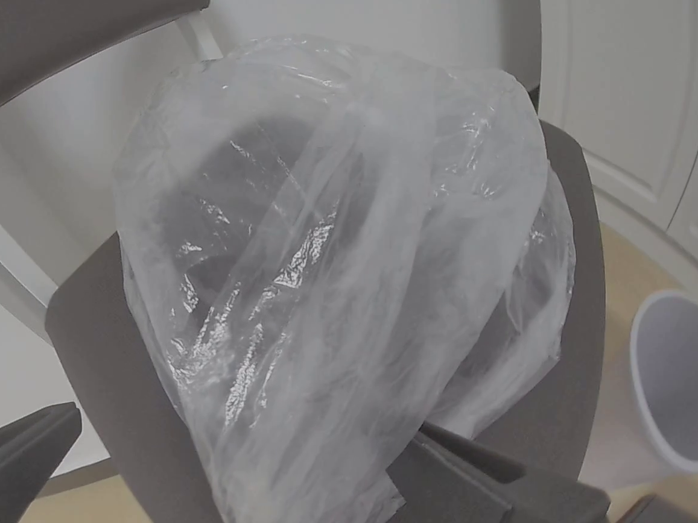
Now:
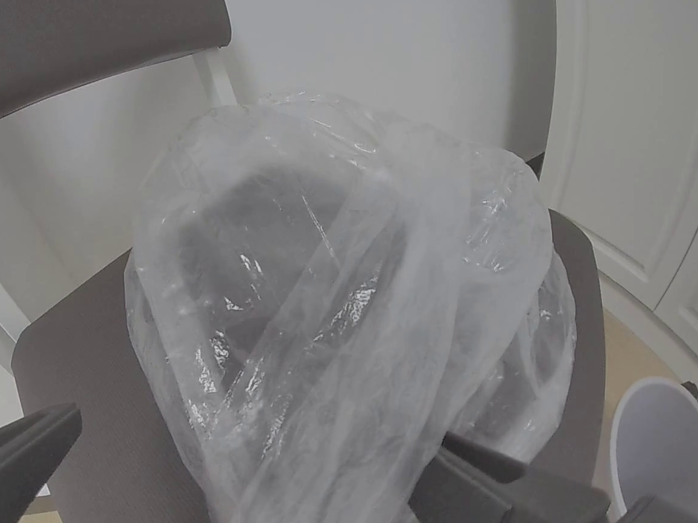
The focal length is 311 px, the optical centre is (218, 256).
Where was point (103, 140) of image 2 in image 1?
[102, 116]
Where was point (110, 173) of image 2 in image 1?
[113, 147]
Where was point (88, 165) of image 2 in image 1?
[92, 142]
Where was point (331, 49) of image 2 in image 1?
out of view
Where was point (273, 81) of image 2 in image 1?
[258, 36]
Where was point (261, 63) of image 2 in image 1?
[244, 20]
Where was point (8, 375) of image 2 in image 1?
[46, 344]
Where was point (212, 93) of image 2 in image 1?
[200, 54]
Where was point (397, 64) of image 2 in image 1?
[380, 5]
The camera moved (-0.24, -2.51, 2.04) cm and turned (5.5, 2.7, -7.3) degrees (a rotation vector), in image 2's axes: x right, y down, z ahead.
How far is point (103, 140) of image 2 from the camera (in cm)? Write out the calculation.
In image 1: (102, 116)
Lens distortion: too large to triangulate
Depth by eye ≈ 44.6 cm
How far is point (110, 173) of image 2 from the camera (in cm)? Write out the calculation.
In image 1: (113, 147)
Lens distortion: too large to triangulate
Depth by eye ≈ 47.6 cm
